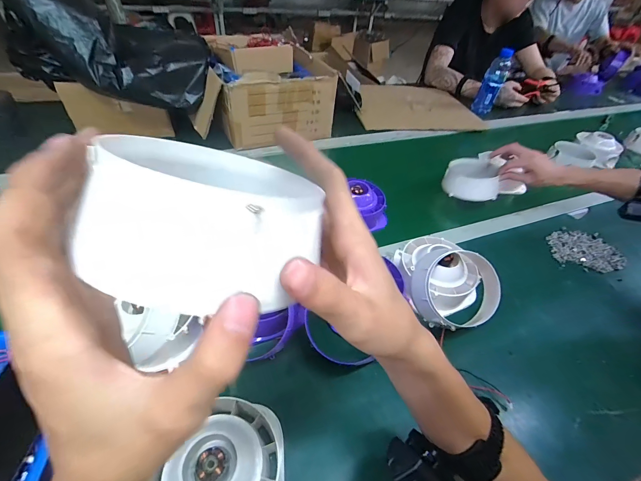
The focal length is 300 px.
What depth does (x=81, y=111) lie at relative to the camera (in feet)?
2.34

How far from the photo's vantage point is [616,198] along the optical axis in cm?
61.9

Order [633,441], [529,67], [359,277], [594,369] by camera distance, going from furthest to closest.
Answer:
[529,67] → [594,369] → [633,441] → [359,277]

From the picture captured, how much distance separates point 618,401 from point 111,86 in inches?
40.22

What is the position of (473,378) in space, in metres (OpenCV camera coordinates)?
(0.221, 0.200, 0.439)

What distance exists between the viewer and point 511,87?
44.69 inches

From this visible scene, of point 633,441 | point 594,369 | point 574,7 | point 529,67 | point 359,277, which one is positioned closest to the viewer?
point 359,277

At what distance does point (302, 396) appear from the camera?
1.322 feet

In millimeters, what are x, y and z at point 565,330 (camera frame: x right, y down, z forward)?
(417, 153, 515)

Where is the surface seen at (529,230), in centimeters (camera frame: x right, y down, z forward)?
(45.4, -2.2, 65.8)

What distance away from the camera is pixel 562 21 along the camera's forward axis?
1.65 m

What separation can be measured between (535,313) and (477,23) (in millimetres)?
1277

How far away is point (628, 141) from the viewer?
1057 millimetres

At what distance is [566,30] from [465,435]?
2280 mm

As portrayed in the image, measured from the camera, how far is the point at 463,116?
106.0 cm

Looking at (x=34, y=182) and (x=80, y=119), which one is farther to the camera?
(x=80, y=119)

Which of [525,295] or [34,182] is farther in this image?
[525,295]

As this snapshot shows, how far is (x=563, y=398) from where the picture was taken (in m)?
0.43

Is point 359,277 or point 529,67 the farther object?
point 529,67

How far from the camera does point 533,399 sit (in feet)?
1.38

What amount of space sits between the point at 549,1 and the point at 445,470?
2.32 m

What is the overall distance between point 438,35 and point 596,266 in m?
1.24

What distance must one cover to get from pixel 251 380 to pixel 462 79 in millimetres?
1304
